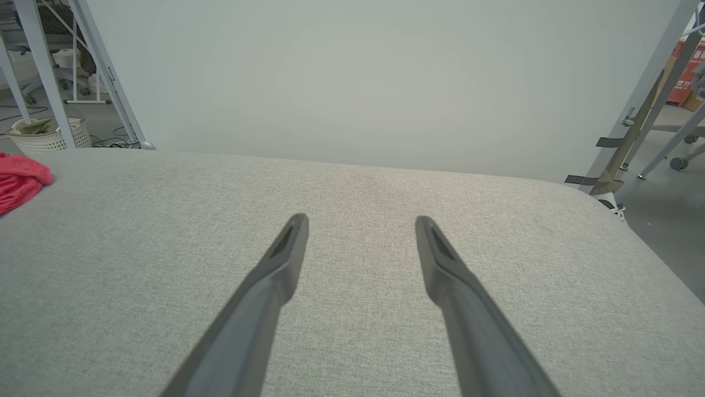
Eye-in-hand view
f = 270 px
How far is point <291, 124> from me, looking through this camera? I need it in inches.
26.2
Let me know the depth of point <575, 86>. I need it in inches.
19.5
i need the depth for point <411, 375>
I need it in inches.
7.7
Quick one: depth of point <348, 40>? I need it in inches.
20.9
